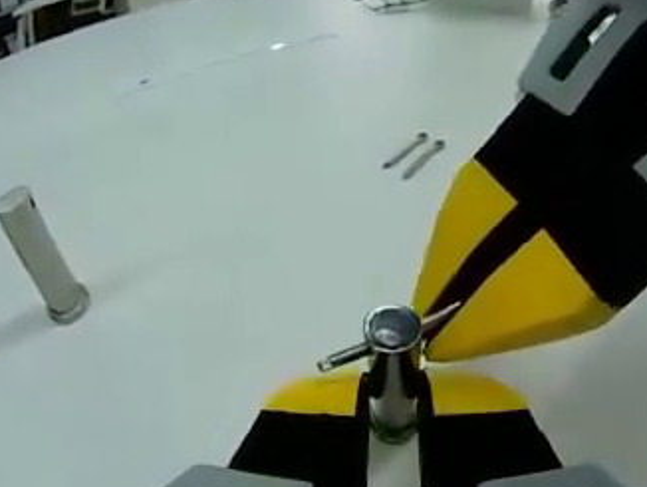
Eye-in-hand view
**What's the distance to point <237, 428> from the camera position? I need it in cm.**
14.1

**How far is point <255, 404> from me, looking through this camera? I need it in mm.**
148

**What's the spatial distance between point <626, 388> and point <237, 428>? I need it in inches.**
6.0

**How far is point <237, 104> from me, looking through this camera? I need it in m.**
0.344

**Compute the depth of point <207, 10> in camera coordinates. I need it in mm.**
710

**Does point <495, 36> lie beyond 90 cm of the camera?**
no

